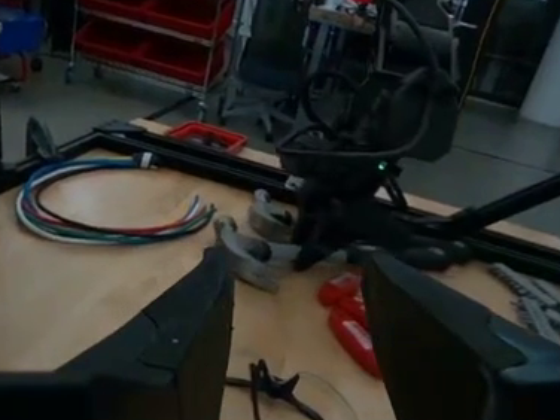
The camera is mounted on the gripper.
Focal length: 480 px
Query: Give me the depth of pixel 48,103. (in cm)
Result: 306.4 centimeters
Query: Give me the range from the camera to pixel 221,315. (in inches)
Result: 3.3 inches
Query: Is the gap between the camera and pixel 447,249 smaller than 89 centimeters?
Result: yes
